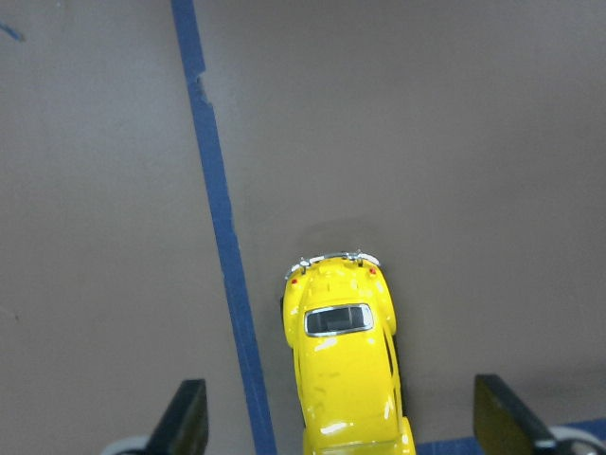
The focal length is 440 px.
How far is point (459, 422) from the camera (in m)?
0.201
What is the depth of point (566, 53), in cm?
18.7
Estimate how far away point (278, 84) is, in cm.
19.8
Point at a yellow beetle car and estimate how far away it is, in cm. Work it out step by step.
Pixel: (337, 307)
Edge pixels: (294, 365), (395, 350)
Span in pixels = sqrt((395 - 294)^2 + (365 - 350)^2) = 102 px
Actual span ≈ 4.1 cm
Depth = focal length * actual span / span in pixels = 440 * 4.1 / 102 = 17.7 cm
